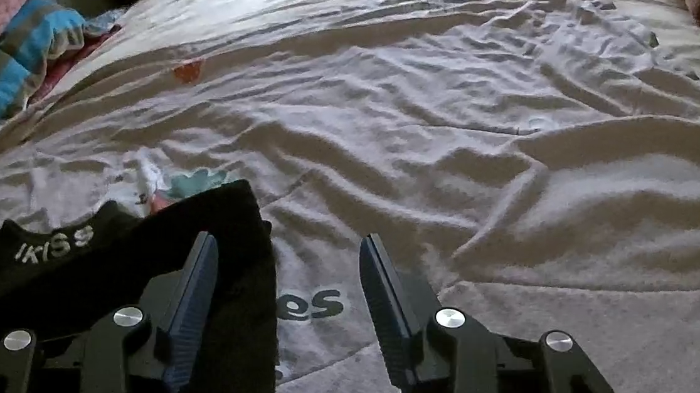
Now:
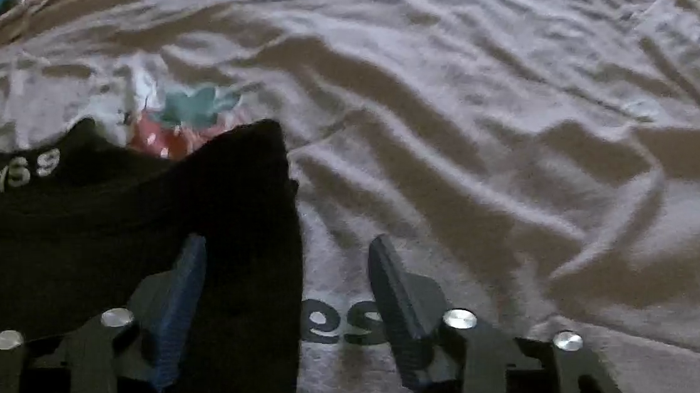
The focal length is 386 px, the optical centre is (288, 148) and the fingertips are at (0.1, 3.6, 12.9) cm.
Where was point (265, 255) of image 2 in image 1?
[254, 272]
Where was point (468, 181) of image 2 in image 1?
[386, 204]
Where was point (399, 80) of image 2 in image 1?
[336, 145]
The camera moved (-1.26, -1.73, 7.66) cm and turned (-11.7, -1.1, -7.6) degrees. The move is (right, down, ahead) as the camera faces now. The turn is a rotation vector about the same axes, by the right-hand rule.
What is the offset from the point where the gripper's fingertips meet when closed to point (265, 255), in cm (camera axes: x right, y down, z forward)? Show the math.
In image 1: (254, 272)
Lens distortion: small
Without the rotation = (254, 272) rotated by (11.7, 1.1, 7.6) degrees = (252, 185)
Shift in y = 185 - 255 = -70 px
Pixels from centre = 185 - 148 = 37 px
Depth = (focal length * move down - pixels from centre * move ahead) / shift = (386 * (-1.73) - 37 * 7.66) / (-70) = (-667.78 - 283.42) / (-70) = -951.2 / (-70) = 13.6 cm
Right of the camera = (x - centre x) * depth / focal length = (265 - 288) * 13.6 / 386 = -0.8 cm
Down from the camera = (y - centre y) * depth / focal length = (255 - 148) * 13.6 / 386 = 3.8 cm
From the fingertips = (right, down, depth) - fingertips = (-0.8, 3.8, 13.6) - (0.1, 3.6, 12.9) = (-0.9, 0.2, 0.7) cm
Is that point where the fingertips would close? maybe
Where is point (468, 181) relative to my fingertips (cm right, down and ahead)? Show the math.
In image 1: (386, 204)
Lens distortion: too large to triangulate
Depth: about 14.1 cm
Right of the camera: about 7.2 cm
Down from the camera: about 1.3 cm
From the fingertips = (right, down, depth) - fingertips = (7.2, 1.3, 14.1) - (0.1, 3.6, 12.9) = (7.1, -2.3, 1.2) cm
Is that point where the fingertips would close? no
